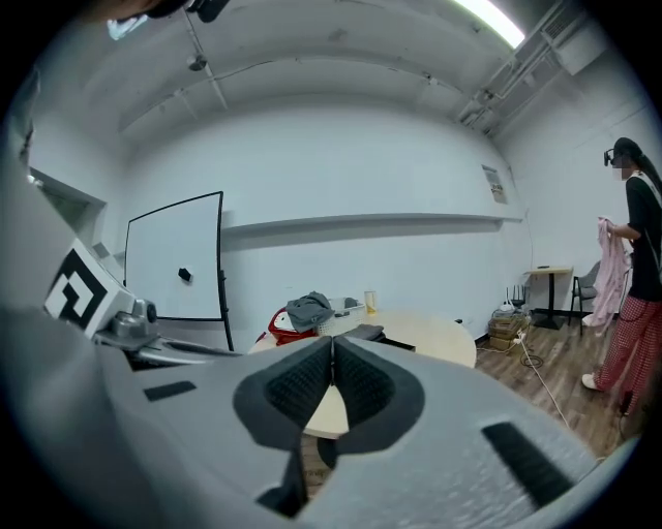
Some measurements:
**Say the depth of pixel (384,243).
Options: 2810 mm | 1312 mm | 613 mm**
1312 mm

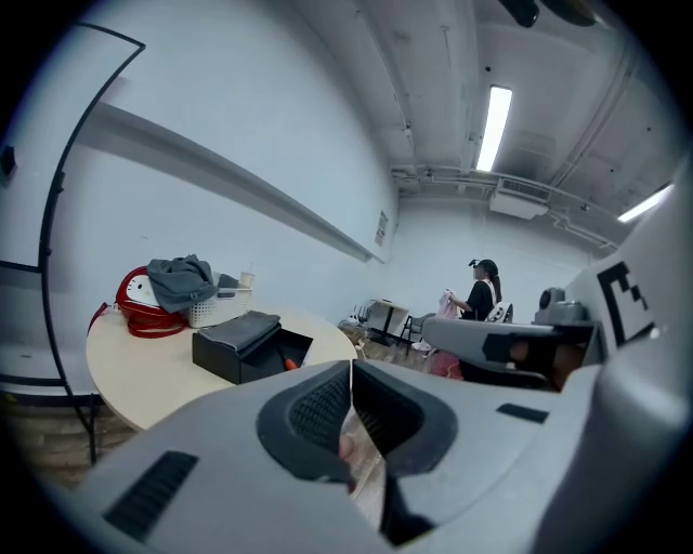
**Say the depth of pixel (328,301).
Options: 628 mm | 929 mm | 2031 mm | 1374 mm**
2031 mm

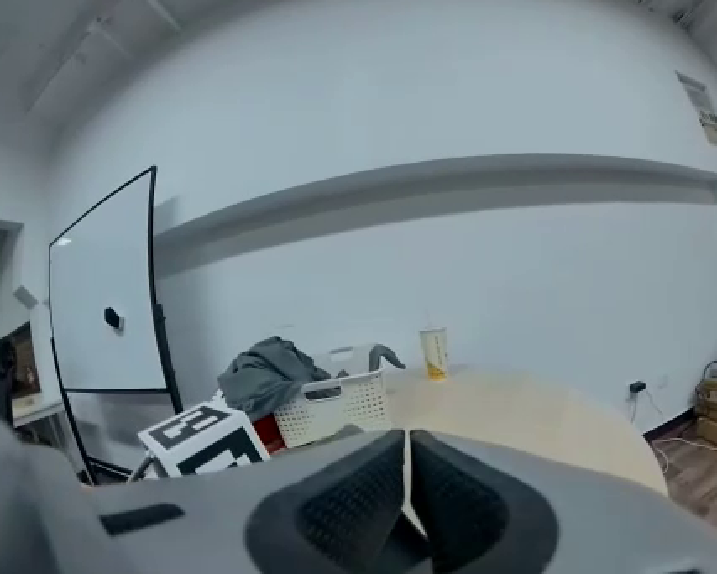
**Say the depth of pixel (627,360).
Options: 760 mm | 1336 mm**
760 mm

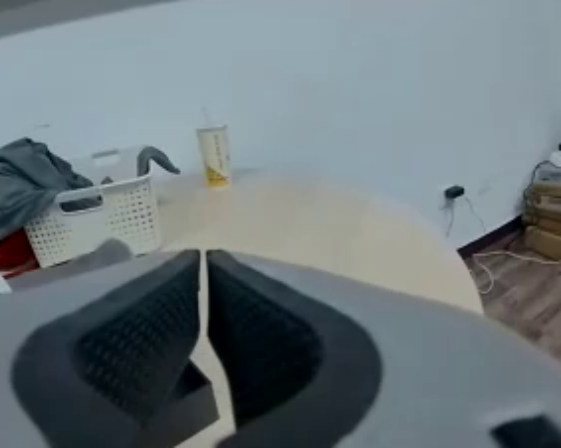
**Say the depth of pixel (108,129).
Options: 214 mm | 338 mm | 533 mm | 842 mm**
842 mm

